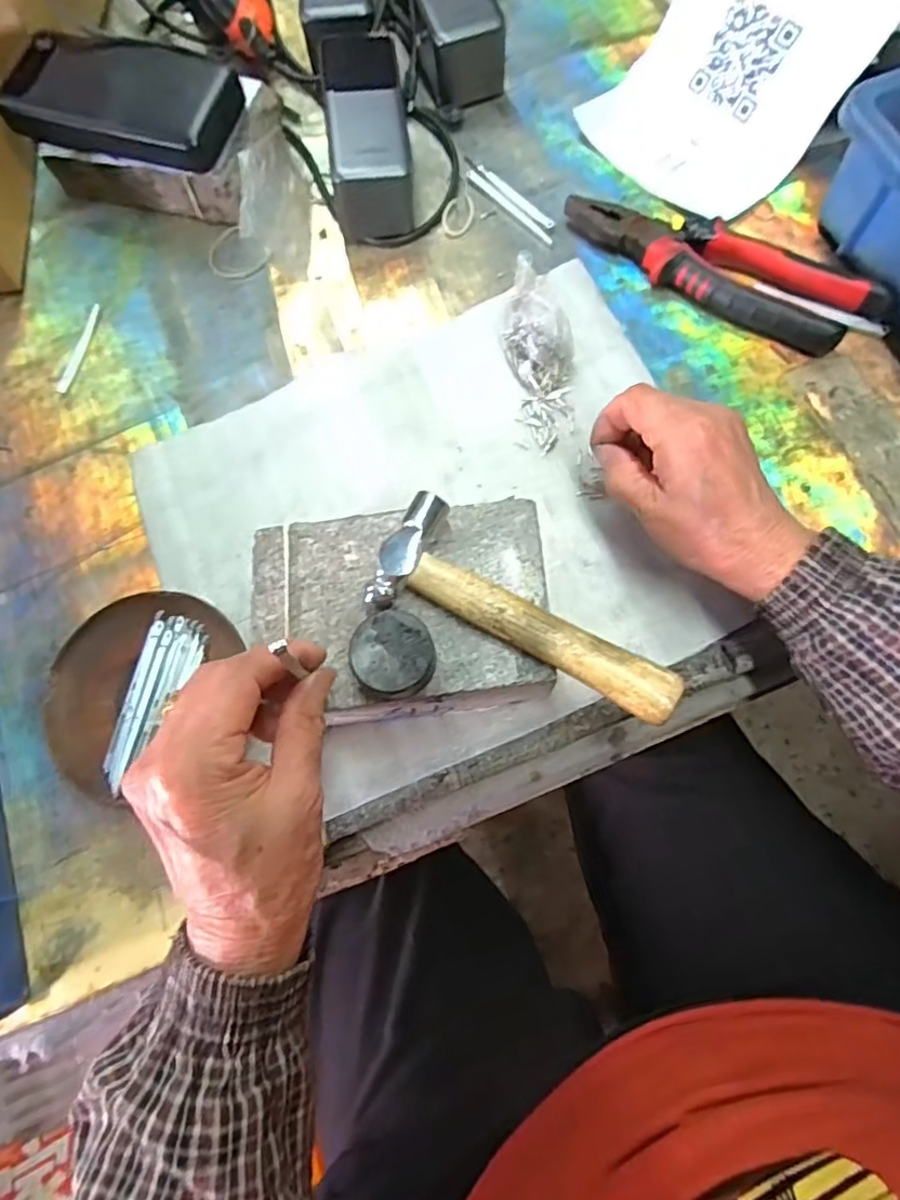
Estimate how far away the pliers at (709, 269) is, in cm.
42.5
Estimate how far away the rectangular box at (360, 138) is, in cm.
44.9
